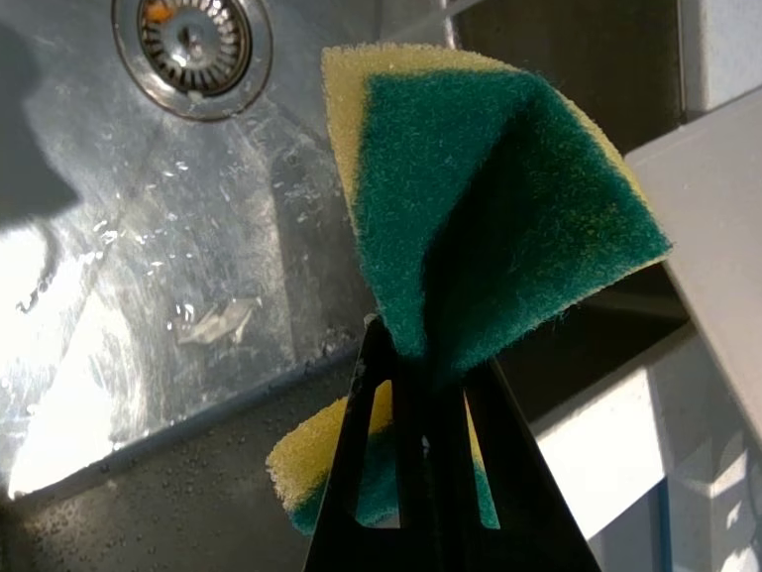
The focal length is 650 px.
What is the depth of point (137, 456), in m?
0.467
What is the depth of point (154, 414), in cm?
47.4
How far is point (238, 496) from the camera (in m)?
0.403
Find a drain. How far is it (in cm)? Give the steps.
Pixel: (193, 34)
Opposite edges: (121, 55), (270, 55)
Size in pixels = 270 - 121 = 149 px
Real size: about 10.8 cm
Depth = focal length * real size / size in pixels = 650 * 10.8 / 149 = 47.1 cm
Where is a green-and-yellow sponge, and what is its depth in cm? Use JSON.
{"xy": [431, 172], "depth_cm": 9.8}
